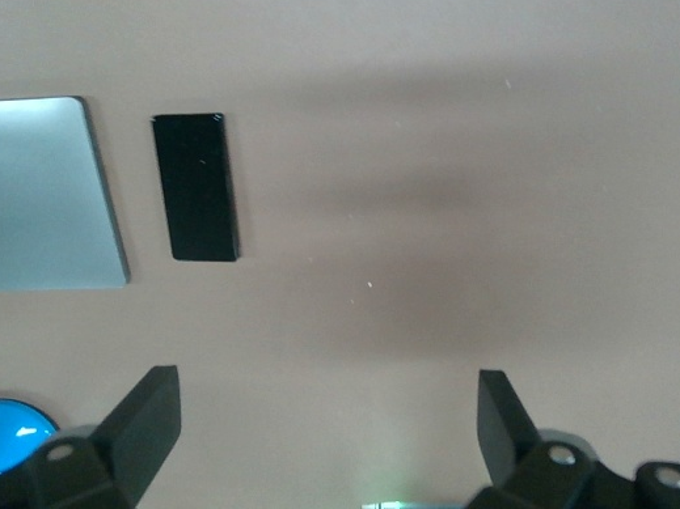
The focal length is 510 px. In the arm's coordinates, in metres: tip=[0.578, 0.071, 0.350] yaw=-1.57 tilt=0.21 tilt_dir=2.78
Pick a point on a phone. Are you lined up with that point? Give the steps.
Phone: at (190, 141)
Going straight down, the gripper lands at: (379, 146)
Offset right in the image ~ -0.188 m
Offset up in the image ~ 0.005 m
Image right, in the arm's axes = (cos(yaw), sin(yaw)) = (cos(-1.57), sin(-1.57)) = (0.001, -1.000)
Image up, in the arm's axes = (-sin(yaw), cos(yaw)) = (1.000, 0.001)
Move = offset right * image right + offset up * image up = -0.188 * (0.001, -1.000) + 0.005 * (1.000, 0.001) = (0.005, 0.188) m
New position = tip + move = (0.578, 0.071) + (0.005, 0.188) = (0.583, 0.259) m
Distance to move = sqrt(0.005**2 + 0.188**2) = 0.188 m
Lined up (within 0.02 m)? 0.188 >= 0.02, so no
